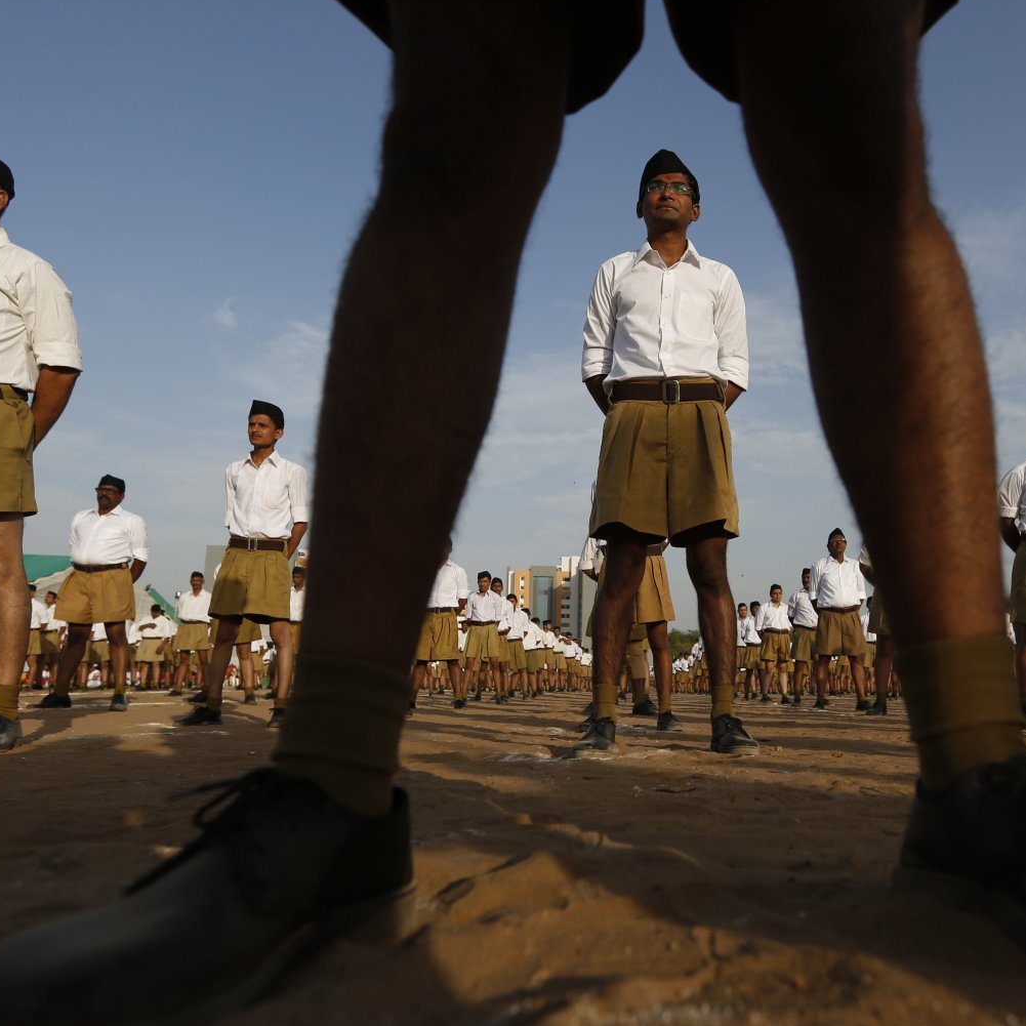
Relative to the camera, the rolled-up sleeve at (49, 318) sits at a depth of 303 centimetres.
Between the spot at (883, 122) and the man in white shirt at (663, 435), the greater distance from the camera belongs to the man in white shirt at (663, 435).
From the lens, the spot at (954, 394) is about 108 centimetres away.
The distance from the camera to the spot at (958, 467) comes out to 107 centimetres.
Seen from the camera, the spot at (487, 170) lies at a depth of 107 centimetres.
The rolled-up sleeve at (49, 318) lies at a distance from the man in white shirt at (663, 435) of about 168 centimetres.
The straight-line distance between the spot at (958, 467) and the spot at (883, 122) is 33 centimetres.
